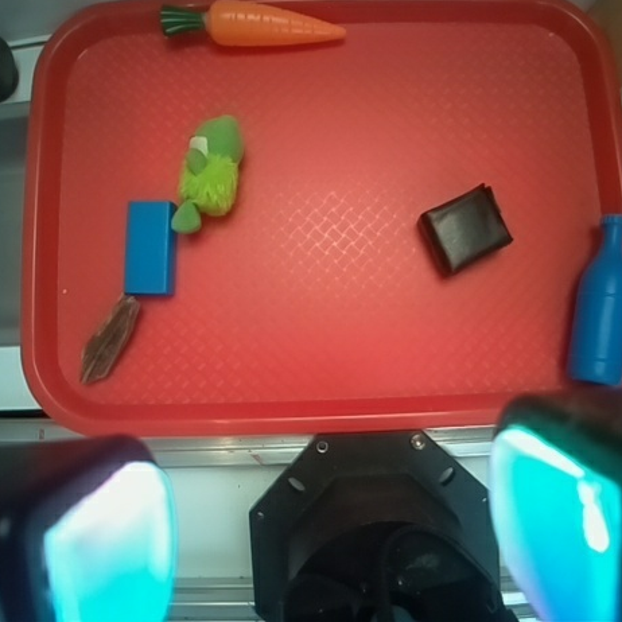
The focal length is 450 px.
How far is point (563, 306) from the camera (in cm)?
30.1
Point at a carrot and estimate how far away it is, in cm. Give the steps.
Position in the image: (256, 24)
Opposite edges: (160, 17), (345, 30)
Apparent size = √((345 − 160)² + (30 − 17)²) = 185 px
Actual size ≈ 12.8 cm
Distance from the camera = focal length × actual size / apparent size = 450 × 12.8 / 185 = 31.1 cm
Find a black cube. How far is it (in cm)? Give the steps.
Position in the image: (466, 228)
Opposite edges: (429, 248), (500, 213)
Apparent size = √((500 − 429)² + (248 − 213)²) = 79 px
Actual size ≈ 5.1 cm
Distance from the camera = focal length × actual size / apparent size = 450 × 5.1 / 79 = 29.1 cm
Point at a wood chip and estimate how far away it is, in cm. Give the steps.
Position in the image: (111, 341)
Opposite edges: (96, 332), (125, 349)
Apparent size = √((125 − 96)² + (349 − 332)²) = 34 px
Actual size ≈ 2.2 cm
Distance from the camera = focal length × actual size / apparent size = 450 × 2.2 / 34 = 29.1 cm
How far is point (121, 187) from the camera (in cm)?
30.5
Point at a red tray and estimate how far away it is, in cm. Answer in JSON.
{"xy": [330, 400], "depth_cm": 29.4}
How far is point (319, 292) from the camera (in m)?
0.300
